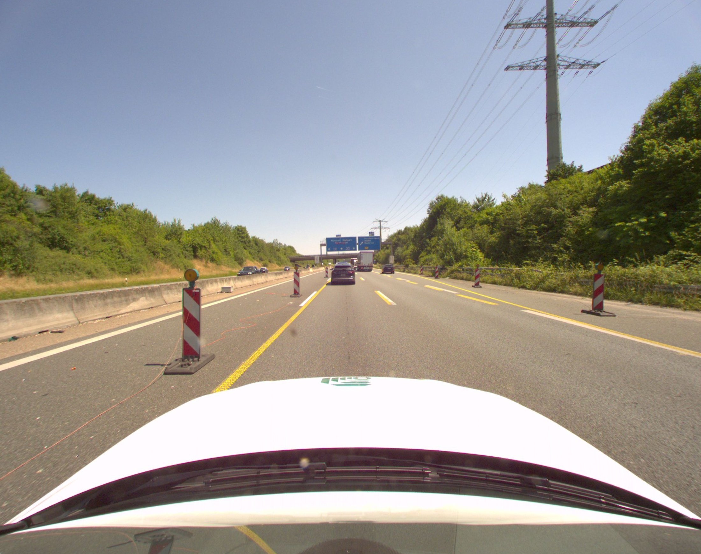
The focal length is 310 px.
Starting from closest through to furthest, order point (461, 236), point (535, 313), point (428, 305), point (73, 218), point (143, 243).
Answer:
point (535, 313) < point (428, 305) < point (461, 236) < point (73, 218) < point (143, 243)

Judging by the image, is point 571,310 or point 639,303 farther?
point 639,303

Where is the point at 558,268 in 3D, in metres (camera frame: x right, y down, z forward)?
(13.48, -0.57, 20.46)

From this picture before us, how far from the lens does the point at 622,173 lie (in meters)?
19.8

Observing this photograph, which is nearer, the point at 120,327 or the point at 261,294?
the point at 120,327

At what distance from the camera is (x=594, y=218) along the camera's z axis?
63.2ft

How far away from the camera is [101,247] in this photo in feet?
125

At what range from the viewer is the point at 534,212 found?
2547 centimetres

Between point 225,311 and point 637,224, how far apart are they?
19.1 meters

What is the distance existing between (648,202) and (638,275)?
7.95 metres

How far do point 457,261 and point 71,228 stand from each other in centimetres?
4537

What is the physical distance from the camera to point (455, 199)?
55.8 m

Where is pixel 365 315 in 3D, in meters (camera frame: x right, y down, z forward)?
(0.43, 1.11, 9.25)

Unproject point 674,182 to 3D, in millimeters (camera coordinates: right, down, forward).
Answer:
(15475, -4479, 15024)

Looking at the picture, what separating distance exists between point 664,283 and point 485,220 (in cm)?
2879

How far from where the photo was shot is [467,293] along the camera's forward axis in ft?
51.6

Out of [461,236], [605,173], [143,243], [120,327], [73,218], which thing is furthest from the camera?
[143,243]

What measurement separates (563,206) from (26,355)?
1145 inches

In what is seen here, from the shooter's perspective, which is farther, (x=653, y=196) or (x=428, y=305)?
(x=653, y=196)

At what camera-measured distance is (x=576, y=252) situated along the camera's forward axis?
19978mm

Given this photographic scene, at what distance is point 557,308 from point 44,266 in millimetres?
40454

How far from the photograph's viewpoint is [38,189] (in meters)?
37.4

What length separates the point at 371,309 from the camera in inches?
408
